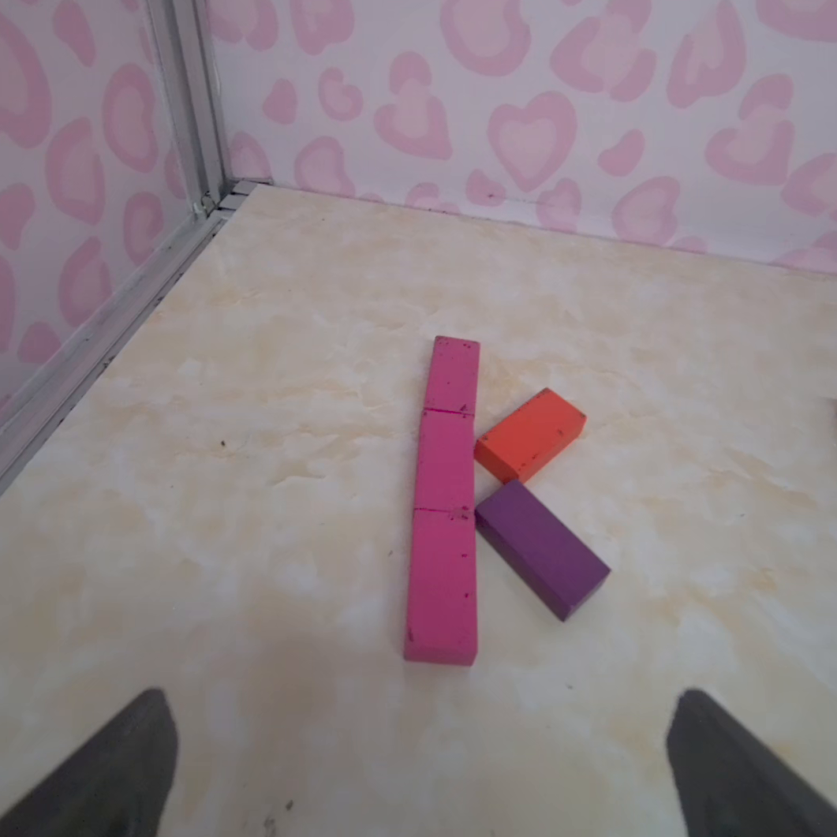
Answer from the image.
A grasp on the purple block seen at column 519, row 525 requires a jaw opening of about 1.2 in.
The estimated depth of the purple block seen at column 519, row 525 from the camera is 9.7 in.
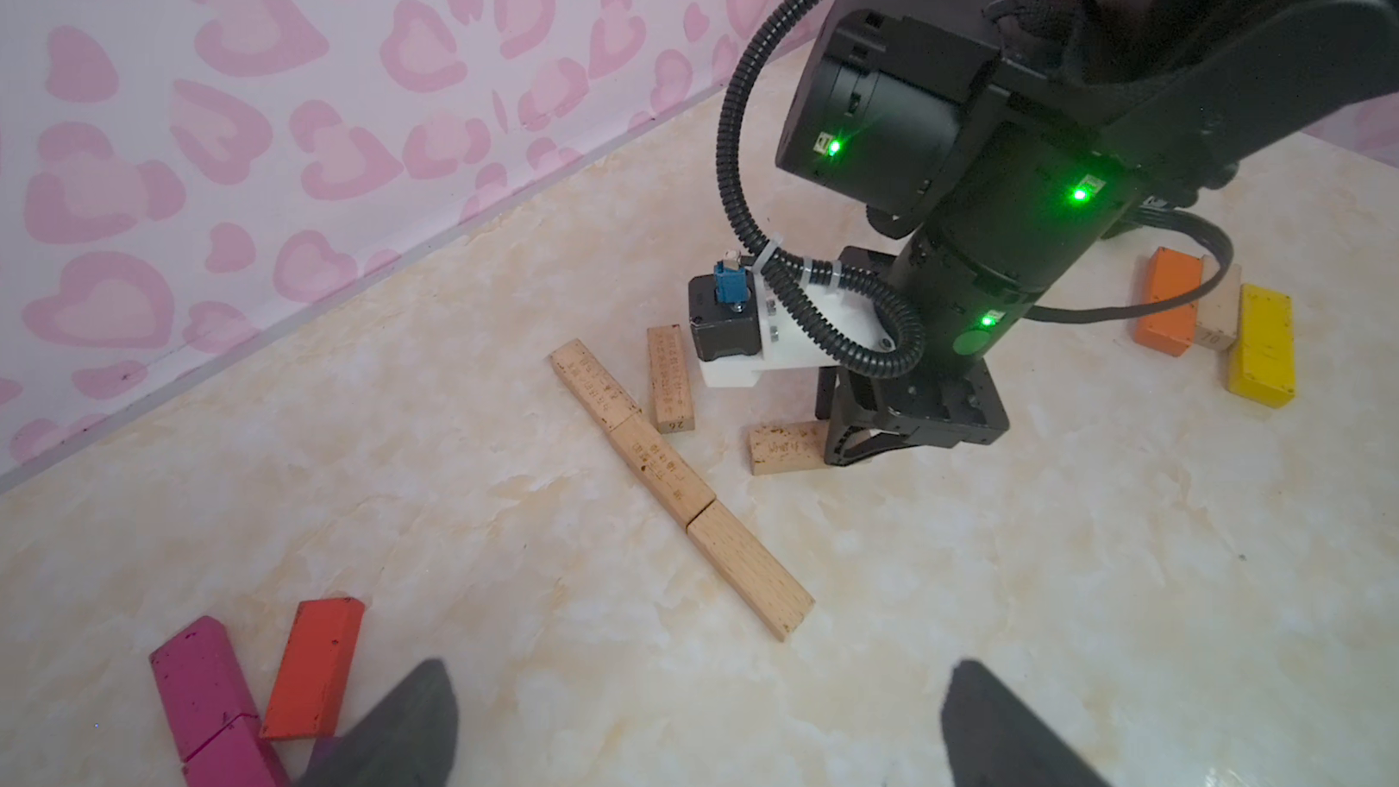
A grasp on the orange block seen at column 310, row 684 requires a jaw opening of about 1.3 in.
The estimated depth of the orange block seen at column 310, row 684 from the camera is 11.4 in.
